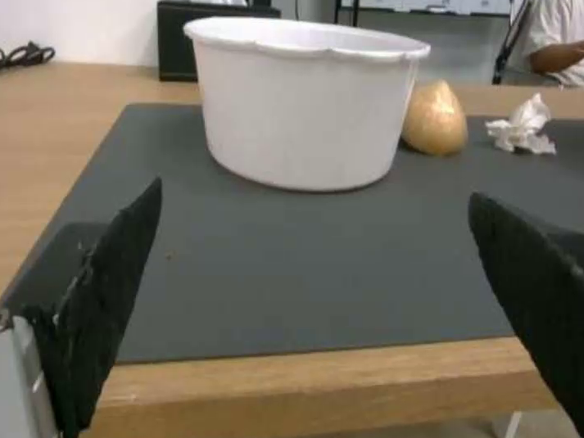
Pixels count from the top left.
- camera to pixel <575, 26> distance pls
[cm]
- Close to 190.8 cm.
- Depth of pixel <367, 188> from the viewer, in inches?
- Pixel <367, 188> sits about 14.2 in away.
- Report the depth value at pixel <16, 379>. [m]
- Looks like 0.065 m.
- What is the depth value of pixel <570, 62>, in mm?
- Somewhere near 1800 mm.
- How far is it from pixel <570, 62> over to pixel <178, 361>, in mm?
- It comes to 2153 mm.
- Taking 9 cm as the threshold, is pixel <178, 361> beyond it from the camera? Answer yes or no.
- yes
